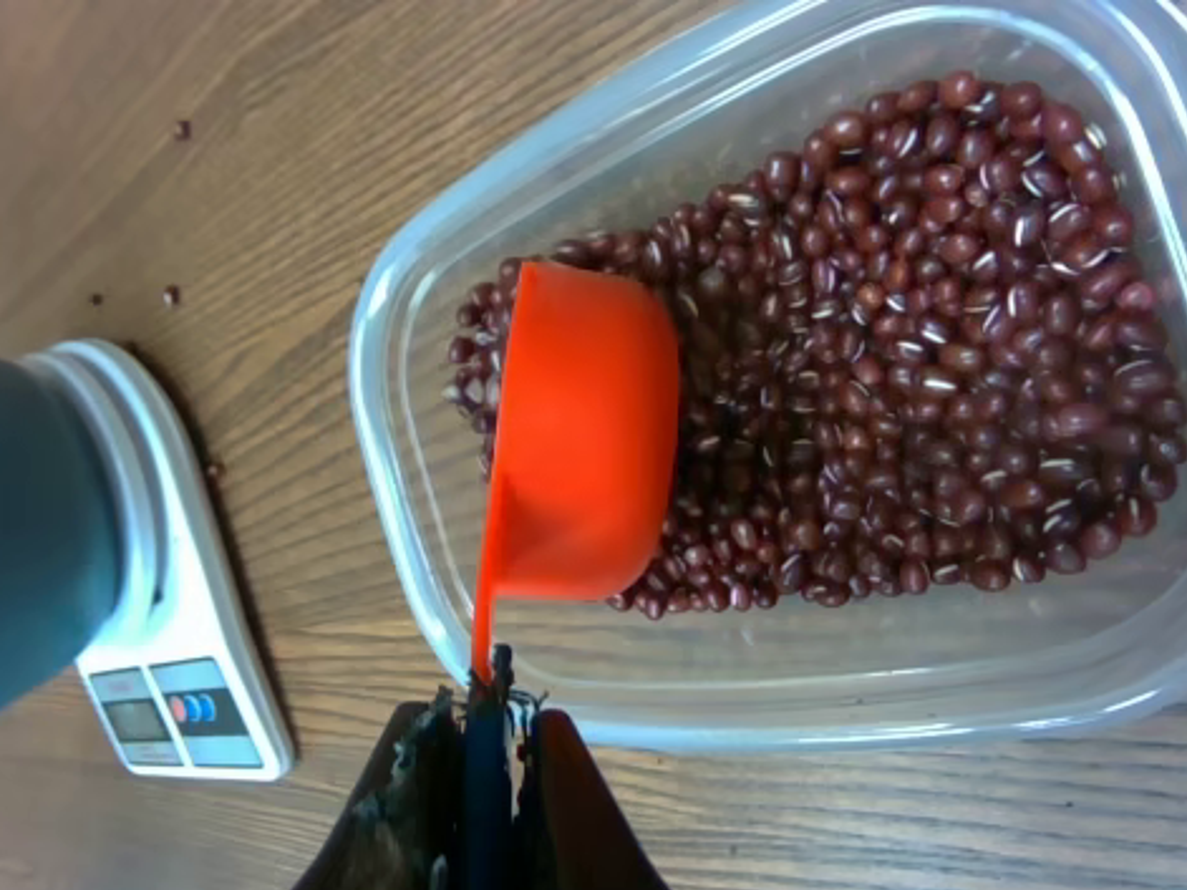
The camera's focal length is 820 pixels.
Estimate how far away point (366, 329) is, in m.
0.182
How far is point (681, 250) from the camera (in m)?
0.177
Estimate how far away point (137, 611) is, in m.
0.360
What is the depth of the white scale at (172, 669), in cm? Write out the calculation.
Real size ≈ 21.6 cm
Opposite edges: (64, 343), (209, 778)
Size in the image = √((209 - 64)² + (778 - 343)²) = 459 px
Depth = focal length · real size / size in the image = 820 · 21.6 / 459 = 38.6 cm
